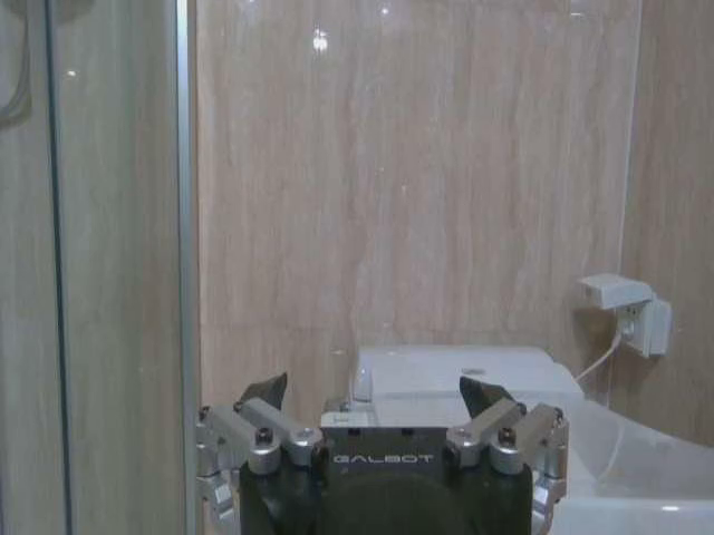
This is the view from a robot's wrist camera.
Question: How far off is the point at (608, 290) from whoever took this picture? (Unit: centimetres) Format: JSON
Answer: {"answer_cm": 75.4}

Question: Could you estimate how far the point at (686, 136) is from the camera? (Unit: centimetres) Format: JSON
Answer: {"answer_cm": 73.3}

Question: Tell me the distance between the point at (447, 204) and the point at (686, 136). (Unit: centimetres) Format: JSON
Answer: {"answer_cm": 48.2}

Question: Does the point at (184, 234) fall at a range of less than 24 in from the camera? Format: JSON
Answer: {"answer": false}

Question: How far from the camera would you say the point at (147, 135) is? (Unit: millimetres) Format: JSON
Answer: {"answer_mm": 742}

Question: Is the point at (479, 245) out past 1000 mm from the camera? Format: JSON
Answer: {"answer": false}

